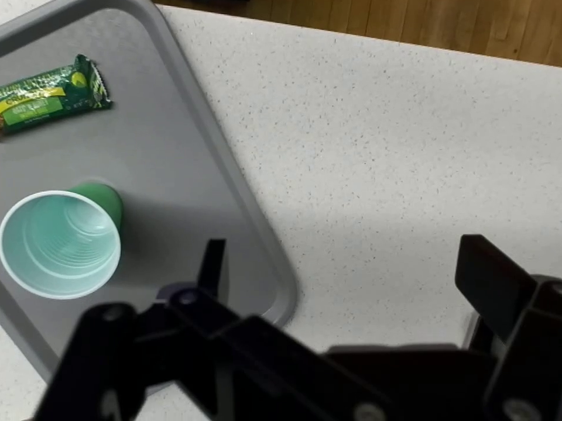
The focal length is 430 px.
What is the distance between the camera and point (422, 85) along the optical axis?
481mm

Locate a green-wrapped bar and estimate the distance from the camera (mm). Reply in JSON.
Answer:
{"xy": [33, 99], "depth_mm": 390}

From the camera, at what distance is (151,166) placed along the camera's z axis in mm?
447

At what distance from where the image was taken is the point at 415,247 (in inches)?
20.98

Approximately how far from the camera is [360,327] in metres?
0.547

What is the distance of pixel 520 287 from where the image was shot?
12.9 cm

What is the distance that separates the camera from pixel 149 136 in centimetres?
44.0

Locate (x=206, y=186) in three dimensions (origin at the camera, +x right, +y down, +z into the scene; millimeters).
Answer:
(-81, -26, 462)

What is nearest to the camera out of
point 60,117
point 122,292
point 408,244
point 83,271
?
point 83,271

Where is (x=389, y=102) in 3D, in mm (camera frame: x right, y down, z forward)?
(119, -119, 479)

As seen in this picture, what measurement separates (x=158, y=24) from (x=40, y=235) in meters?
0.224

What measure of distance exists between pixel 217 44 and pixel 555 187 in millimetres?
444

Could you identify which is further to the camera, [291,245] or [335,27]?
[335,27]

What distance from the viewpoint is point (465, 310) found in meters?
0.571

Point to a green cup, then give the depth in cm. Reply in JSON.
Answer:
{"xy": [60, 245], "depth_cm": 38.8}

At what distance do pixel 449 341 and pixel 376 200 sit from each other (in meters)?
0.227

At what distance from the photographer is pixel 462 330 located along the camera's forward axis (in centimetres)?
57.8

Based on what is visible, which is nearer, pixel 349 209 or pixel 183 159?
pixel 183 159

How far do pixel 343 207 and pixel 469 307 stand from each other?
0.745 feet

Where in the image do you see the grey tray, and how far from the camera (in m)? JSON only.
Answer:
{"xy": [159, 152], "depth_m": 0.445}
